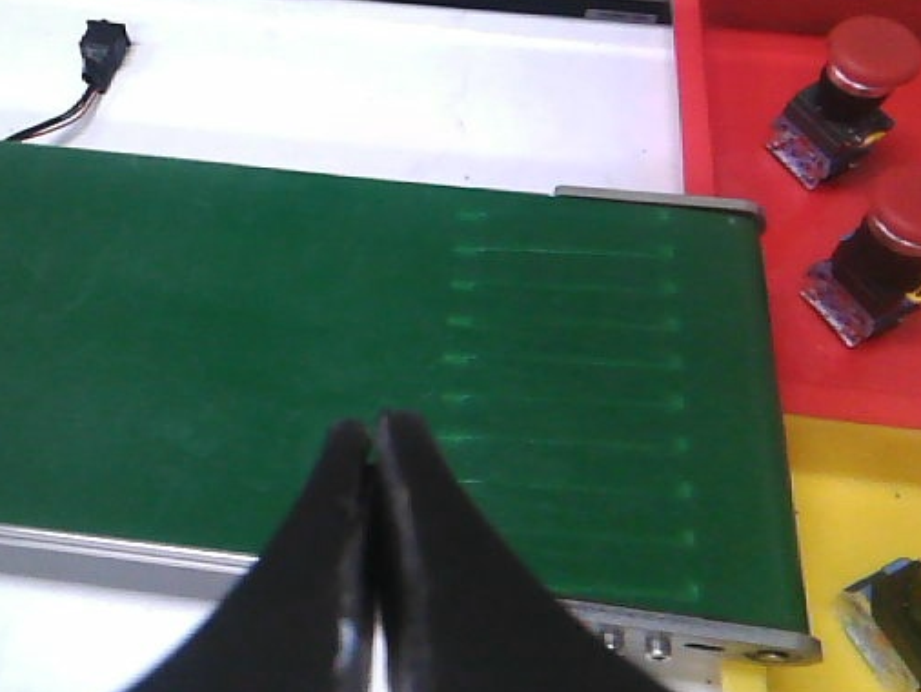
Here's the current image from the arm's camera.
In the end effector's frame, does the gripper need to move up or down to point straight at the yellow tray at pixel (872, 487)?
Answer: down
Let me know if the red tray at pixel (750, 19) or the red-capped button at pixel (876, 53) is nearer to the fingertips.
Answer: the red-capped button
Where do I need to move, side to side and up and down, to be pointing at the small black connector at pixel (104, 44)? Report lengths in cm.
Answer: left 14.3 centimeters and up 0.3 centimeters
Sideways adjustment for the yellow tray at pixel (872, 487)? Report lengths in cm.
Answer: right 18.8 centimeters
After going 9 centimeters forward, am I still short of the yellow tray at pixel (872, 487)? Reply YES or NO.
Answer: YES
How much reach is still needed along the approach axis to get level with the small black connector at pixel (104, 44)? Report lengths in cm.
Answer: approx. 37.8 centimeters
